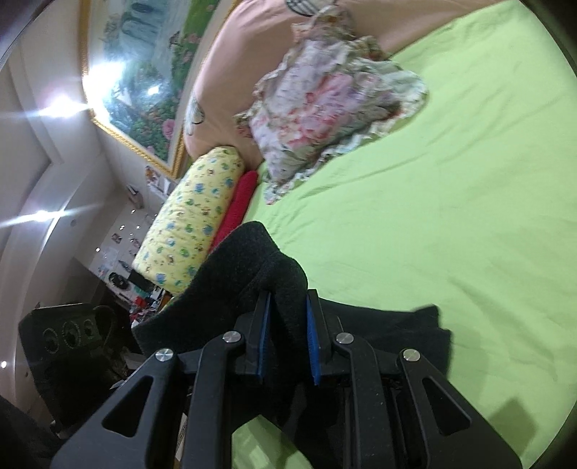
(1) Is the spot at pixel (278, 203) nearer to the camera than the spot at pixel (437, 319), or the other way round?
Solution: The spot at pixel (437, 319)
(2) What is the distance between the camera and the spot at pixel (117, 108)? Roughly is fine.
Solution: Around 38 inches
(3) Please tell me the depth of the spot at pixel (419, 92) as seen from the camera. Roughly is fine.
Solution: Around 9 inches
